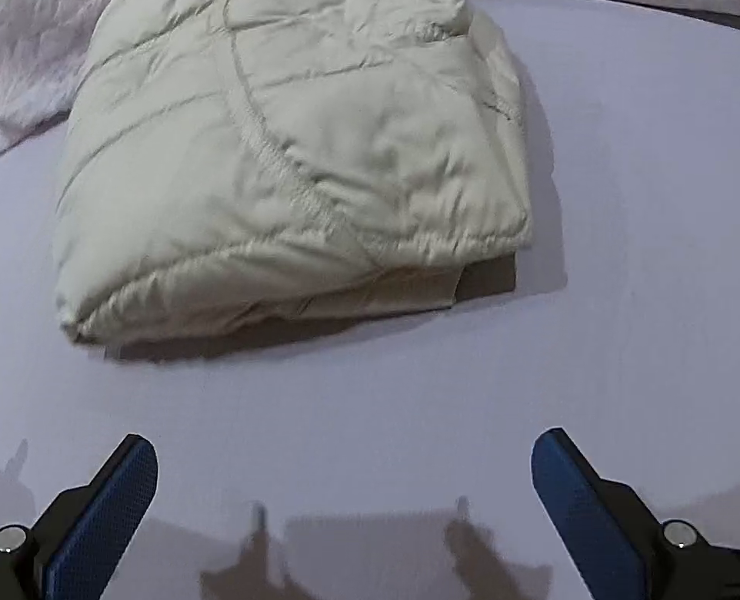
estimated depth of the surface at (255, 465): 27 centimeters
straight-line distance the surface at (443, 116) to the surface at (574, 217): 12 centimeters
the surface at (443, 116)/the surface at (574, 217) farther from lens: The surface at (574, 217)
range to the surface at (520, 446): 24 centimeters
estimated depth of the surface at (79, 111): 27 centimeters
